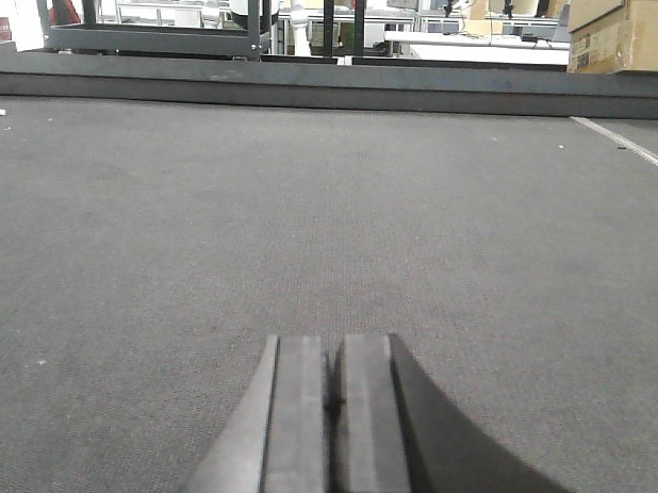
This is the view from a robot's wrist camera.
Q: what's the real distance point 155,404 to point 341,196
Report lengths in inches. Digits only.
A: 13.7
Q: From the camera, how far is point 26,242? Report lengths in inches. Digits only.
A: 18.4
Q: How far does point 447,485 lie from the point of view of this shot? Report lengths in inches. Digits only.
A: 2.8
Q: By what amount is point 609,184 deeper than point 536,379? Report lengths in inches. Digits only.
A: 12.6
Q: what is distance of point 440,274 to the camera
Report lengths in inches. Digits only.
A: 17.2
